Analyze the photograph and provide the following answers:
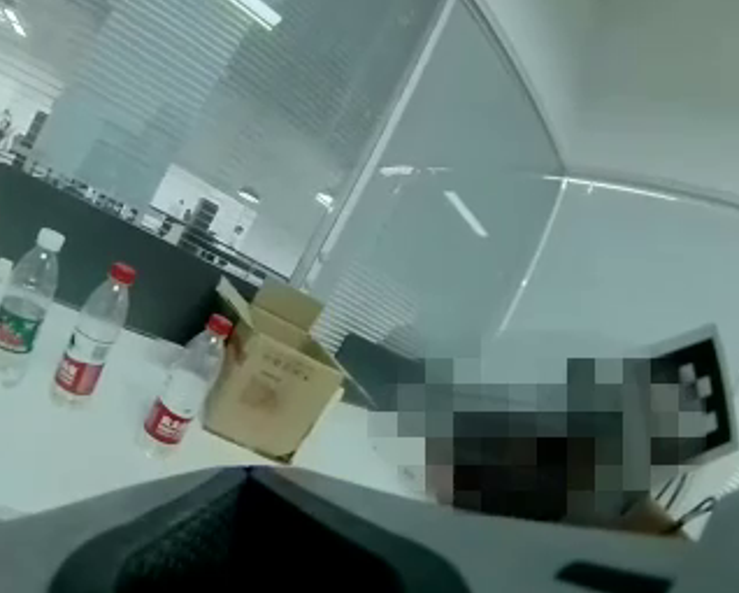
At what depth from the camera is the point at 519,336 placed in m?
1.942

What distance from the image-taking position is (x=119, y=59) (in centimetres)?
56.6

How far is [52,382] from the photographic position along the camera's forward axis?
34.2 centimetres

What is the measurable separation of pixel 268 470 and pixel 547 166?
222.0 centimetres

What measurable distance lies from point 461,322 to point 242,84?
137.2 centimetres

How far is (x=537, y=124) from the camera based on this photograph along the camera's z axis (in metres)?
1.758

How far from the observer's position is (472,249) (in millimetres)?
1620

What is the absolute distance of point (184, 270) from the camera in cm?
77.5

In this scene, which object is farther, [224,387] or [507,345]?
[507,345]

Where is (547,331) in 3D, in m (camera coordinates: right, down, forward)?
(0.925, 0.176, 1.864)

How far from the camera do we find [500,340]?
6.519ft

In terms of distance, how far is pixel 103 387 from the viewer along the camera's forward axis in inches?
17.98

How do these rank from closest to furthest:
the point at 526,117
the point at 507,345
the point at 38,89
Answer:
the point at 38,89
the point at 526,117
the point at 507,345

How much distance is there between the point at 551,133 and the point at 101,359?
221.4 cm

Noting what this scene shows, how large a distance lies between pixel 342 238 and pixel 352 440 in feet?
1.998

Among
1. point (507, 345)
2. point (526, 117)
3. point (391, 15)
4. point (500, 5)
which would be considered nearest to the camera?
point (391, 15)

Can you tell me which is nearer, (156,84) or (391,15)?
(156,84)

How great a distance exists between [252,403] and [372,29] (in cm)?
113.1

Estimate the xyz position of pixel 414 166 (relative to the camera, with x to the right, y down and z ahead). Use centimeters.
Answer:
(17.3, -45.2, 124.2)

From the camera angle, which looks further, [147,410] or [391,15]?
[391,15]

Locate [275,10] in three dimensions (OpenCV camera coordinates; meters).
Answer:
(-0.194, -0.773, 0.767)

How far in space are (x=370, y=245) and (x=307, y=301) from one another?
39.4cm

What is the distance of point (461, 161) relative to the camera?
1.408m
